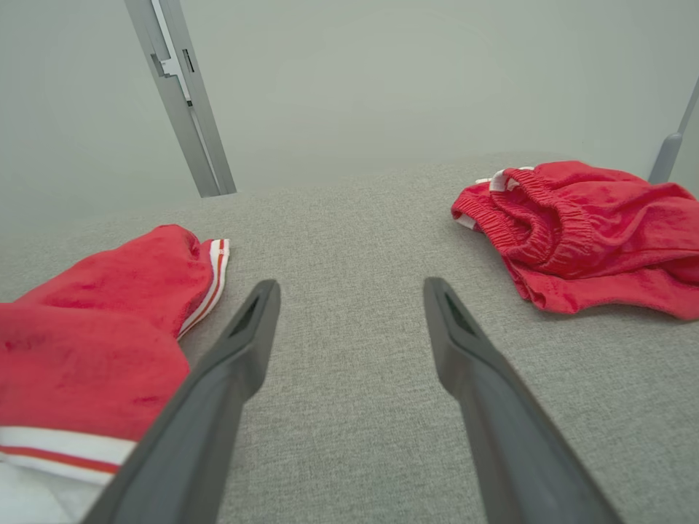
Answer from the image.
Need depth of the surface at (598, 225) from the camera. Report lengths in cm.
22.9 centimetres

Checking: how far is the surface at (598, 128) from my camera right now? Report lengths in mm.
757 millimetres

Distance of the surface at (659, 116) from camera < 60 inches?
Yep

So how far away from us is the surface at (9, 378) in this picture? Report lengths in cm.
15.7 centimetres

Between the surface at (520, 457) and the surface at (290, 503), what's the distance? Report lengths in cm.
13.3 centimetres

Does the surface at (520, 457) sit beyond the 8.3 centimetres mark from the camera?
Nope

